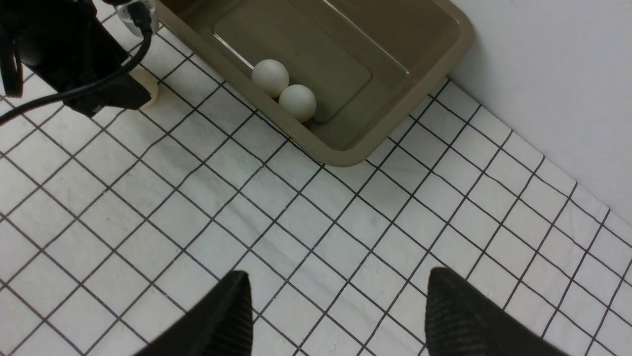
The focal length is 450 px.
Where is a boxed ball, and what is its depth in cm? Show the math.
Pixel: (270, 77)
Edge pixels: (257, 64), (285, 88)
Size in the image = sqrt((285 - 257)**2 + (88 - 64)**2) = 37 px
Real size ~ 3.8 cm
Depth = focal length * real size / size in the image = 450 * 3.8 / 37 = 46.2 cm
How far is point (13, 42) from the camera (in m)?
0.286
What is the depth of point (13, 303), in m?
0.391
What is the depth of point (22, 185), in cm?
42.4
